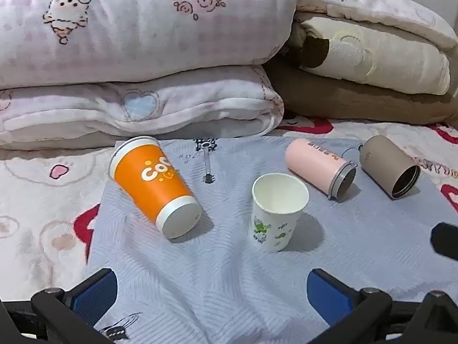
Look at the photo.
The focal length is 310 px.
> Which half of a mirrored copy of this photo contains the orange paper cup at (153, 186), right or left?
right
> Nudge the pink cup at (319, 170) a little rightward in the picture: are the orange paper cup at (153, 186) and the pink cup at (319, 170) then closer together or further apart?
further apart
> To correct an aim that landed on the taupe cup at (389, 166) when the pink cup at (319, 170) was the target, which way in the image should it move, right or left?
left
